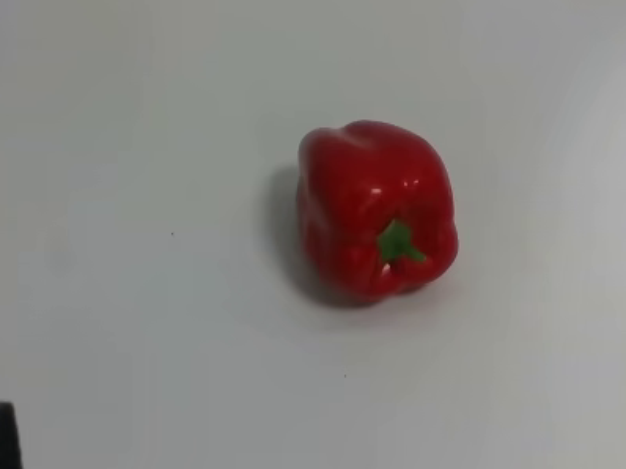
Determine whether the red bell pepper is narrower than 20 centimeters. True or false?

true

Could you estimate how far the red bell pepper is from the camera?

43.5 centimeters

